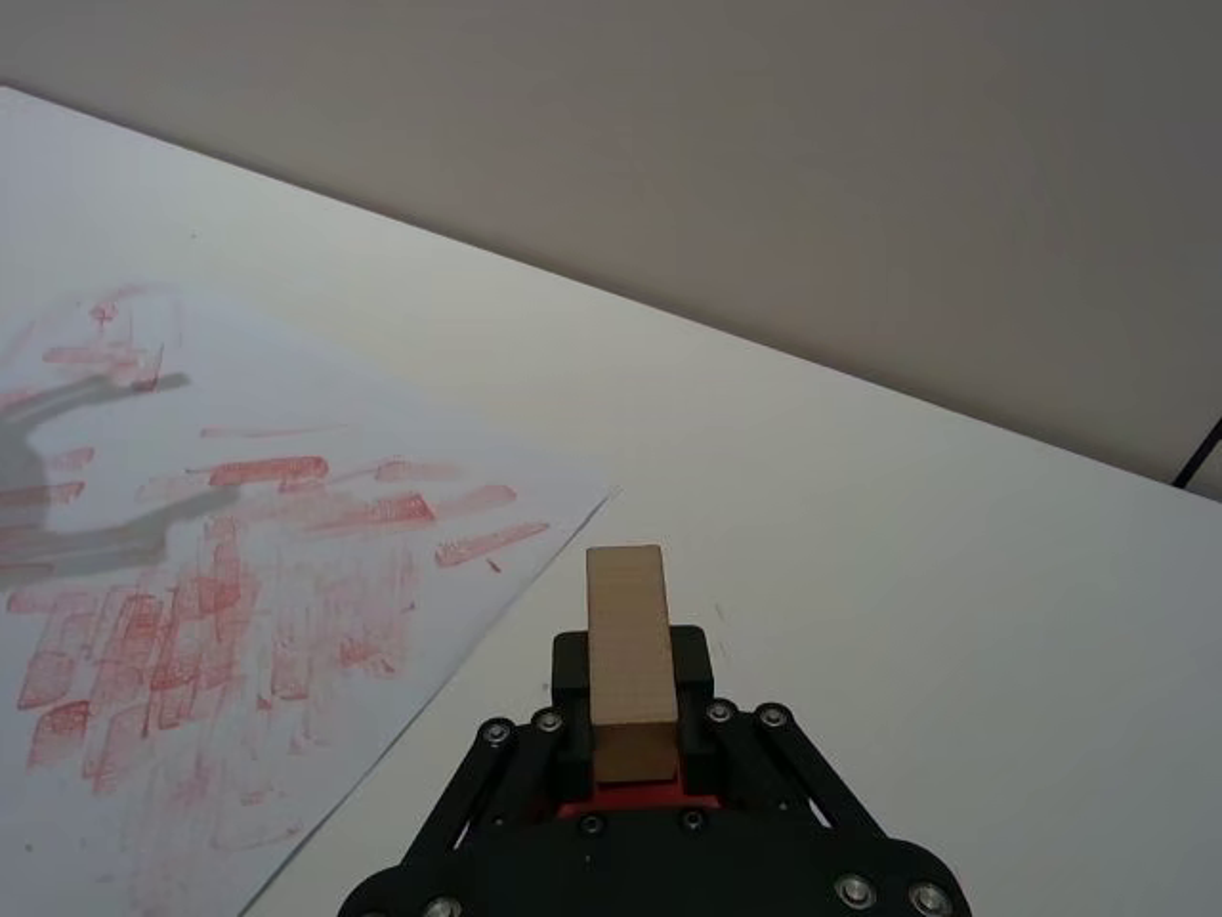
Give me the longest visible dimension of the stamp. Roughly is fine. Don't use digits.

Five centimetres

What's the distance to the paper from the camera position? Roughly is fine. Don't use digits.

Twenty-four centimetres

Not the length, the width: how wide is the stamp? Roughly is fine. Don't use digits.

Two centimetres

Distance of the stamp from the lens? Roughly is fine. Don't use digits.

Fifteen centimetres

